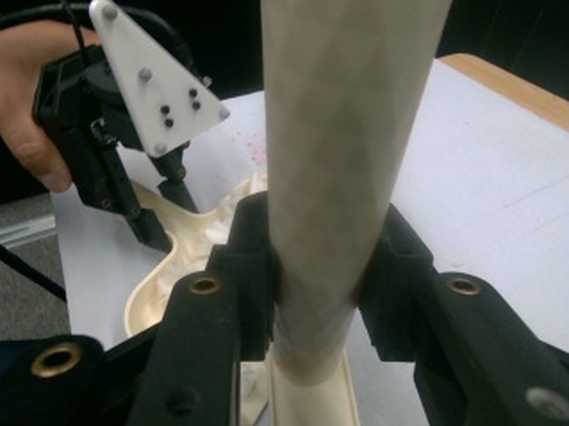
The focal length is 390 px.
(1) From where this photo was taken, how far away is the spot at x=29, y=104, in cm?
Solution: 20.9 centimeters
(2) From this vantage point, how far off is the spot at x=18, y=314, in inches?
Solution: 41.3 inches
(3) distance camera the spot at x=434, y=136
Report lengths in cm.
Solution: 40.3 centimeters
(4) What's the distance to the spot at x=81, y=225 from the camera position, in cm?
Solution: 31.0 centimeters
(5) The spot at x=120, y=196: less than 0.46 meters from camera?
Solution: yes
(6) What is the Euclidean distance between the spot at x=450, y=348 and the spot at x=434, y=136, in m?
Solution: 0.378 meters
